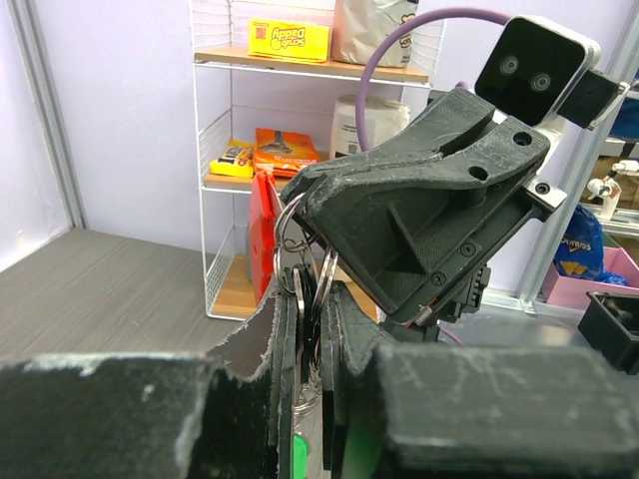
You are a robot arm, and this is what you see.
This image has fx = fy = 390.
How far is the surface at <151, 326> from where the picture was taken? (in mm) 642
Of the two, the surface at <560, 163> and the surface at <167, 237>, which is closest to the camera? surface at <560, 163>
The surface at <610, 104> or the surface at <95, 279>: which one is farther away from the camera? surface at <95, 279>
